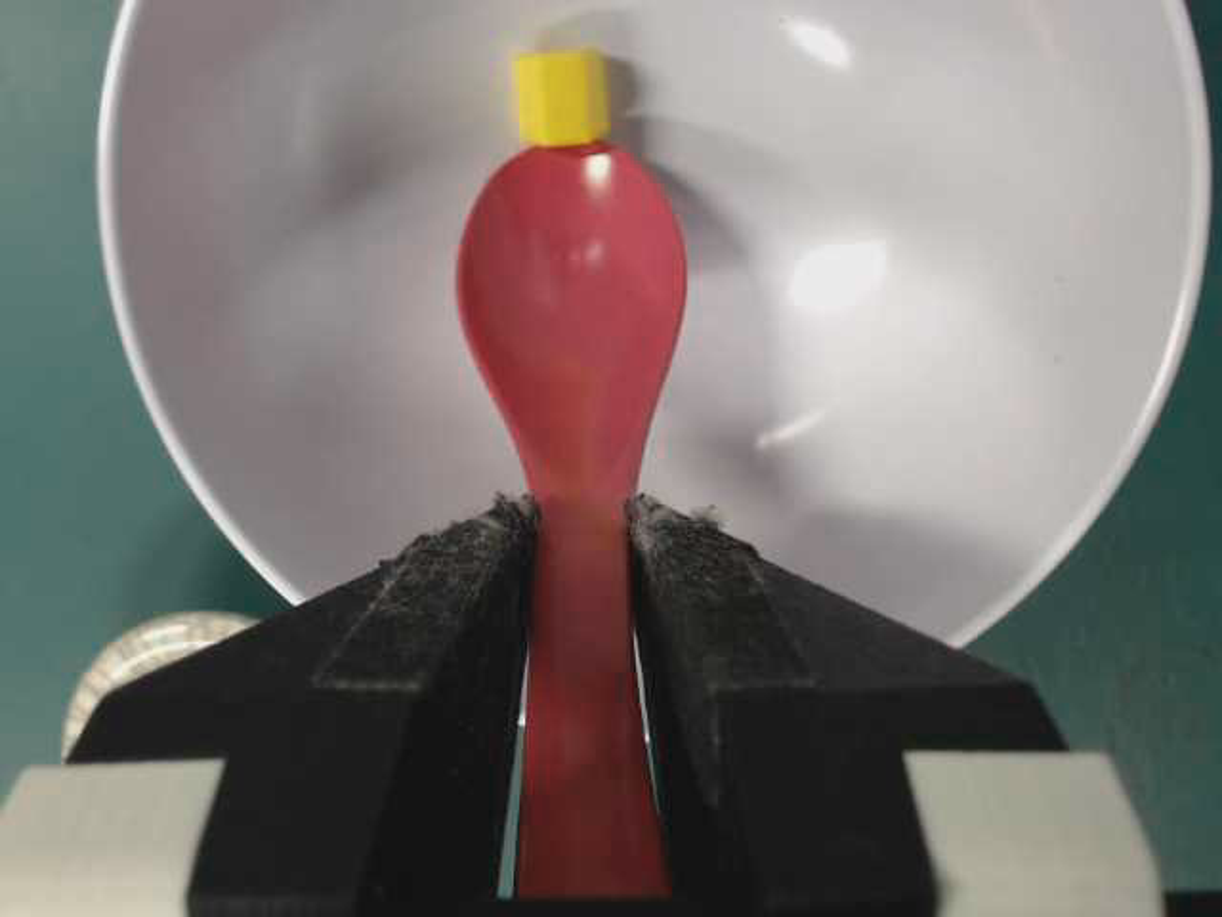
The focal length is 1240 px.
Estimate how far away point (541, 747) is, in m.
0.146
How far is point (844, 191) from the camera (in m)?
0.228
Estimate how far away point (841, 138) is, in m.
0.226
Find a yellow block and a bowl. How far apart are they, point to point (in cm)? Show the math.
Yellow block: pixel (564, 98), depth ≈ 20.3 cm
Bowl: pixel (993, 383), depth ≈ 20.6 cm
Offset in the image plane ≈ 8.5 cm
Depth offset = 20.6 - 20.3 = 0.3 cm
Straight-line distance = √(offset in the image plane² + depth offset²) = √(8.5² + 0.3²) = 8.5 cm
